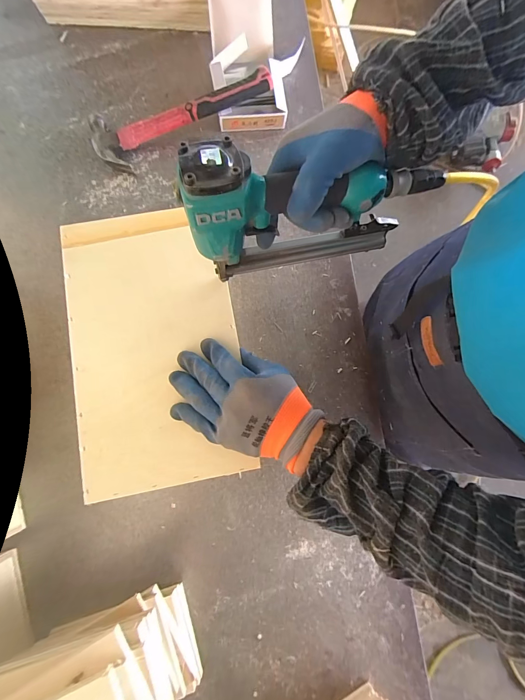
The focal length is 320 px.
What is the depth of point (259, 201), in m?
0.295
